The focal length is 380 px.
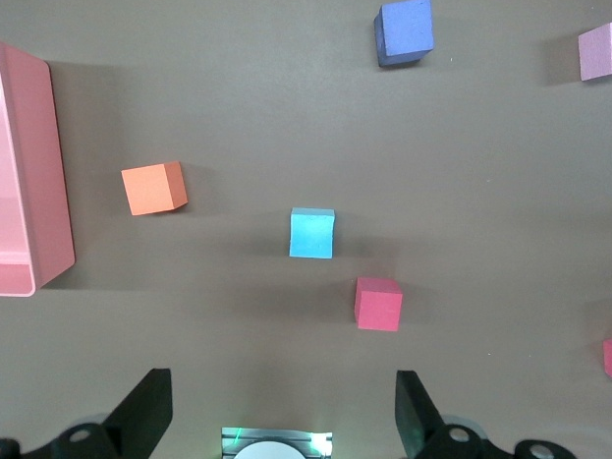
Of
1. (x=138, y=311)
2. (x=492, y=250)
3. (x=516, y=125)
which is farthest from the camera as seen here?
(x=138, y=311)

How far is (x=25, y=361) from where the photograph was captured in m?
0.643

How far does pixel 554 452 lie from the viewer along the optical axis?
93 mm

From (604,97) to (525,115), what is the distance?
0.357 feet

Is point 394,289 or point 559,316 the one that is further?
point 559,316

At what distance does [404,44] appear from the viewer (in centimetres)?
46.2

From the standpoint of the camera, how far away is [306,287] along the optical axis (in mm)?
599

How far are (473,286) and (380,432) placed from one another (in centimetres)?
30.6

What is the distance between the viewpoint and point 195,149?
1.820 feet

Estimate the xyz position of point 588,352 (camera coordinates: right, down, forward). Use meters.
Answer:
(0.466, 0.202, 0.613)

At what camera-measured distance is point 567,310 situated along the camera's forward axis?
23.52 inches

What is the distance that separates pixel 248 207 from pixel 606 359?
629 mm

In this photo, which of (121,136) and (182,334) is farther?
(182,334)

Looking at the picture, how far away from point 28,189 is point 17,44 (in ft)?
0.695

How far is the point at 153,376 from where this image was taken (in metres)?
0.139

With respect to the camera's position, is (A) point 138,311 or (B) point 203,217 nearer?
(B) point 203,217

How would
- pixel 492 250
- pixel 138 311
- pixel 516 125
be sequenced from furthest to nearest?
pixel 138 311
pixel 492 250
pixel 516 125

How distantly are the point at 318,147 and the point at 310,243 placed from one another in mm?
140

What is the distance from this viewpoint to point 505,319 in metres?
0.603

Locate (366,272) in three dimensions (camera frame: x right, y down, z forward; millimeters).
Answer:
(95, 67, 591)

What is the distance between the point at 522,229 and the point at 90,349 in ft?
2.361

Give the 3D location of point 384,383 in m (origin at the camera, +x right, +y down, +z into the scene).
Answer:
(0.133, 0.260, 0.635)

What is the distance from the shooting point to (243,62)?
52.5 centimetres
